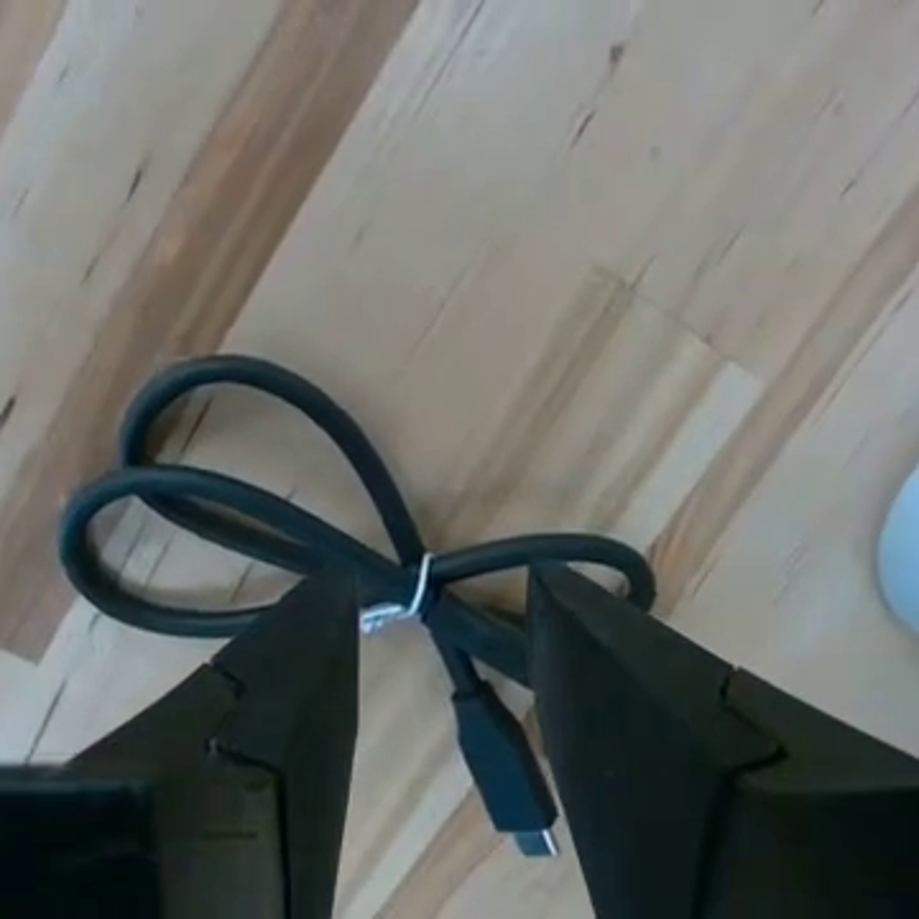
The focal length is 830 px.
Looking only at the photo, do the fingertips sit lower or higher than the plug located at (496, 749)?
Higher
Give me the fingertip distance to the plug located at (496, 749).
Around 6 cm
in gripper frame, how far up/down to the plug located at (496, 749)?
Down 5 cm
